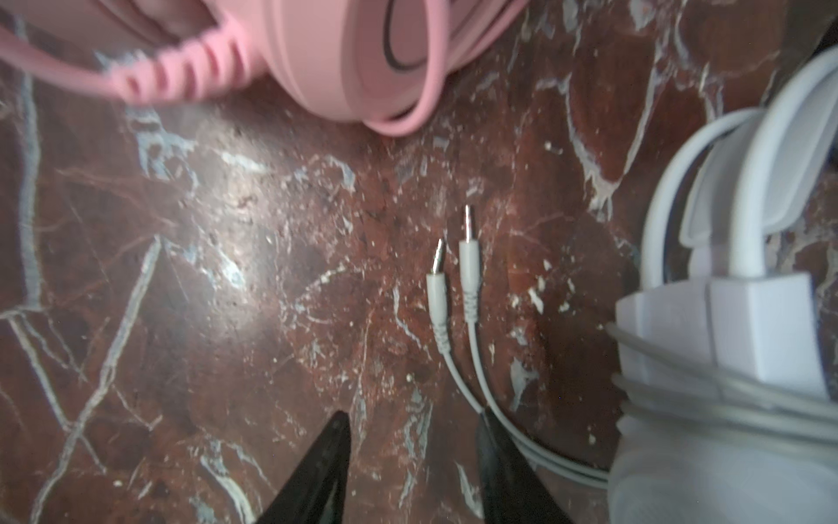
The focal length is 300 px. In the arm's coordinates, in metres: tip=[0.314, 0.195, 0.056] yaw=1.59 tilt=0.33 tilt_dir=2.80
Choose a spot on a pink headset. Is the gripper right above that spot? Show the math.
Pink headset: pixel (362, 59)
Going straight down, the gripper lands at: (396, 354)
Gap right in the image ≈ -0.011 m
Gap up in the image ≈ 0.093 m
Image right, in the arm's axes = (cos(yaw), sin(yaw)) = (cos(1.59), sin(1.59)) = (-0.019, 1.000)
Image up, in the arm's axes = (-sin(yaw), cos(yaw)) = (-1.000, -0.019)
Move = gap right * image right + gap up * image up = -0.011 * (-0.019, 1.000) + 0.093 * (-1.000, -0.019) = (-0.093, -0.013) m
Target = tip + move = (0.314, 0.195) + (-0.093, -0.013) = (0.221, 0.182) m
Distance to move = sqrt((-0.093)^2 + (-0.013)^2) = 0.094 m
Lined up (within 0.02 m)? 0.094 >= 0.02, so no
